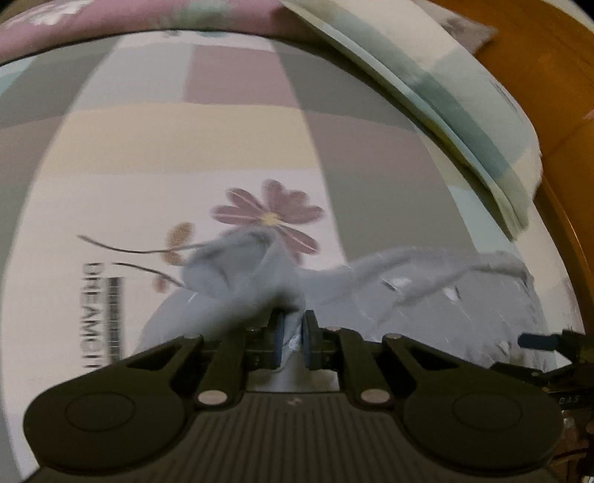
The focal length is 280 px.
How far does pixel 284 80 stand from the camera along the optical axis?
412mm

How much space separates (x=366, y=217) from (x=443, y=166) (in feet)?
0.82

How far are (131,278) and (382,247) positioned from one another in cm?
26.2

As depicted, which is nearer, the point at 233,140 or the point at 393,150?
the point at 233,140

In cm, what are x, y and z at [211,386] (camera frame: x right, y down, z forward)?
(-2.1, 3.6, 6.4)

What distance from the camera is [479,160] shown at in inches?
15.09

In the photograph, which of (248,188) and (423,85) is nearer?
(248,188)

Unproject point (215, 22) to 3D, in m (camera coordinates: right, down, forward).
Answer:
(-0.167, -0.497, 0.430)

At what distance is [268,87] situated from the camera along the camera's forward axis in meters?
0.39

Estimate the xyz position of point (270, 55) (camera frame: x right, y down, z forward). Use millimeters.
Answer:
(-43, -387, 449)

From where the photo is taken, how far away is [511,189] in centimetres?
35.7

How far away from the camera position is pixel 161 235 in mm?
236

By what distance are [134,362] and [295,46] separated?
2.161 feet

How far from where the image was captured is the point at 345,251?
0.29 meters

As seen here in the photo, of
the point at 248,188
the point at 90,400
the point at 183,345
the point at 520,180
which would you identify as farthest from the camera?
the point at 520,180

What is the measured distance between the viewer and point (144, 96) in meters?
0.31

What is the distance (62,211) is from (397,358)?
1.016 ft

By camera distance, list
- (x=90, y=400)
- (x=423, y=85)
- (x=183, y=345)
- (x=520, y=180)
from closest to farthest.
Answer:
(x=90, y=400) → (x=183, y=345) → (x=520, y=180) → (x=423, y=85)

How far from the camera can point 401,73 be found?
40.7 cm

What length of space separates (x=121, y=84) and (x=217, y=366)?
17.57 inches

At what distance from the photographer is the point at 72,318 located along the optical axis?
0.17 m

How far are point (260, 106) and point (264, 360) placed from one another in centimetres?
36.5

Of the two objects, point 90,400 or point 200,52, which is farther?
point 200,52
